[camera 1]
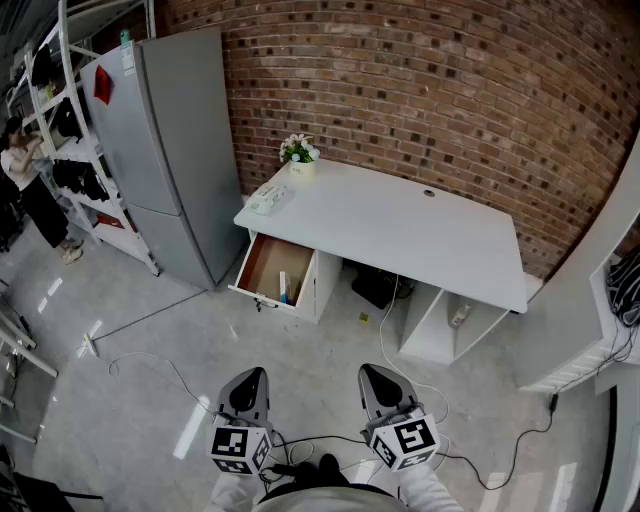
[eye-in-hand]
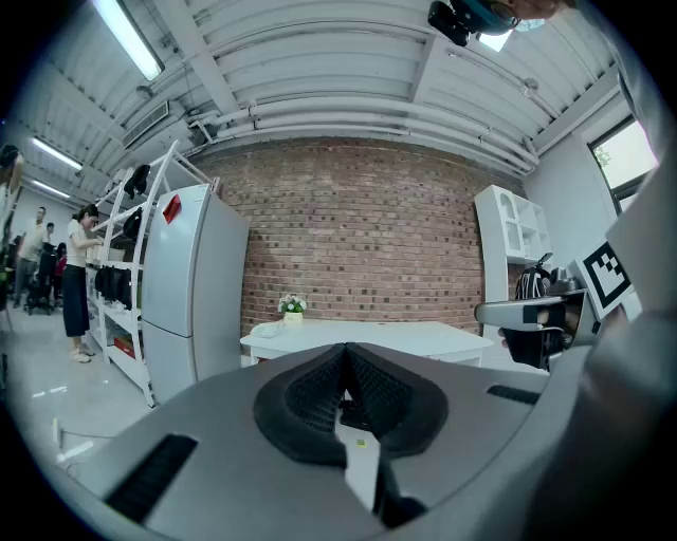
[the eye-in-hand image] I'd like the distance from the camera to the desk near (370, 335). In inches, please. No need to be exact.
Roughly 33 inches.

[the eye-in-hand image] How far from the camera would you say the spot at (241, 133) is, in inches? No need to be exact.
Roughly 45 inches.

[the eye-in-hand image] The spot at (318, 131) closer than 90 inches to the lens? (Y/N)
Y.

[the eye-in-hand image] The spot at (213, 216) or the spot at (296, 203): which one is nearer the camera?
The spot at (213, 216).

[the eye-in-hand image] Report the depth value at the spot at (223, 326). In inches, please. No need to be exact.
Roughly 36 inches.

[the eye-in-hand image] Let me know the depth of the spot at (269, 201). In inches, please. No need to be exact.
Roughly 51 inches.

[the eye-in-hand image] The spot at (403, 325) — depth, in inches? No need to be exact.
Roughly 43 inches.

